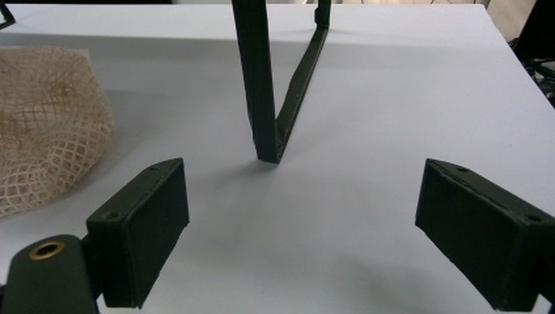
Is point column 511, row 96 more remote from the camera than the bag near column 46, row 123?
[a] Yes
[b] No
a

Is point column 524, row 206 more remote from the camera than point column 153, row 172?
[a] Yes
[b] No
b

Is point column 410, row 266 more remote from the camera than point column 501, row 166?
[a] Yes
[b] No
b

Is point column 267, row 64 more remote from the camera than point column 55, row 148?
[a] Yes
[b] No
b

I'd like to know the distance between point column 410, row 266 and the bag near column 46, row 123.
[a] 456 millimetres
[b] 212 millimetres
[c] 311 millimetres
b

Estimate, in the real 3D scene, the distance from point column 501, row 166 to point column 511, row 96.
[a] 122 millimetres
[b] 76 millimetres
b

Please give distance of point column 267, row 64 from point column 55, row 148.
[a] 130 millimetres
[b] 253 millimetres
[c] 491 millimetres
a

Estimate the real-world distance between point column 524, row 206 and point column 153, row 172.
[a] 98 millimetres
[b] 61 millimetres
a

